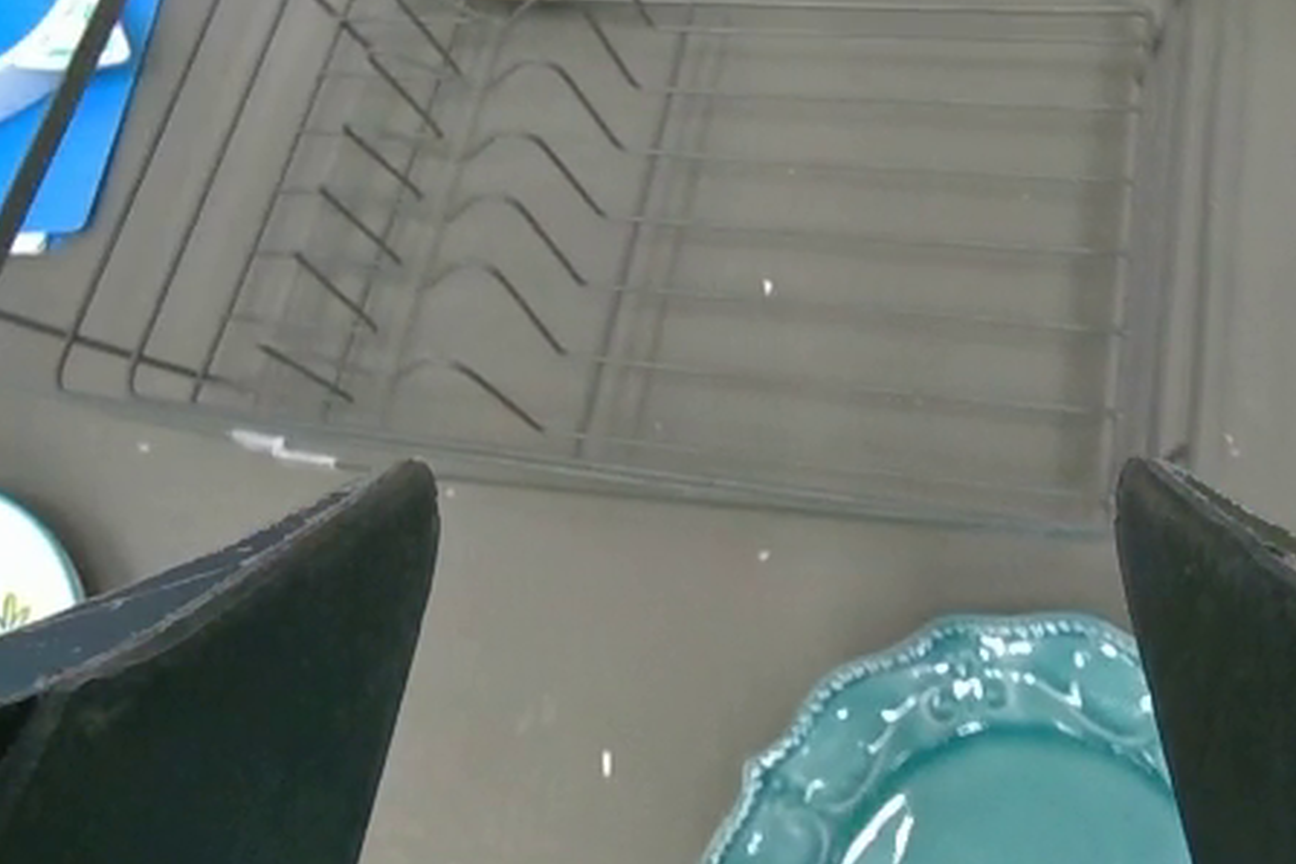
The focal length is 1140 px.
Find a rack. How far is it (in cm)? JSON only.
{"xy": [813, 210], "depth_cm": 46.1}
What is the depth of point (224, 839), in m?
0.093
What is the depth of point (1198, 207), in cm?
43.0
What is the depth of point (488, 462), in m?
0.446
